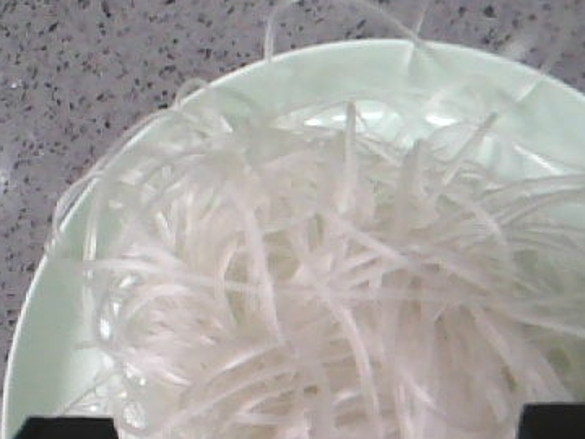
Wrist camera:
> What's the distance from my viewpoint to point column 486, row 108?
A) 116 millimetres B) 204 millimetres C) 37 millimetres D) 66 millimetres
B)
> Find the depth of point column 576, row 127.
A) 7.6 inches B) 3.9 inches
A)
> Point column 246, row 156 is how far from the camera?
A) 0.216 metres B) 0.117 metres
A)
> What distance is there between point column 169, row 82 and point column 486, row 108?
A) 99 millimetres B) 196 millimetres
A)
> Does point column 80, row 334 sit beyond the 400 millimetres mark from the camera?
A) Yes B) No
B)
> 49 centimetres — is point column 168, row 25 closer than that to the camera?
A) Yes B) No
A)
